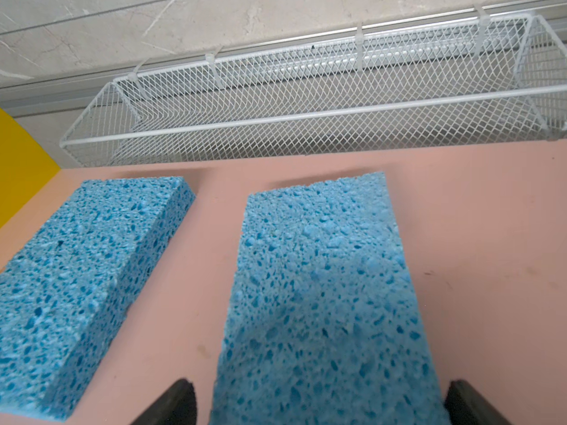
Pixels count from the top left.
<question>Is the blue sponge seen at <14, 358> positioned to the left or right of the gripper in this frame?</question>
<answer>left</answer>
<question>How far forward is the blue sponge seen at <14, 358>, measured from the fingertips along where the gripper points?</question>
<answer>roughly 2.6 cm</answer>
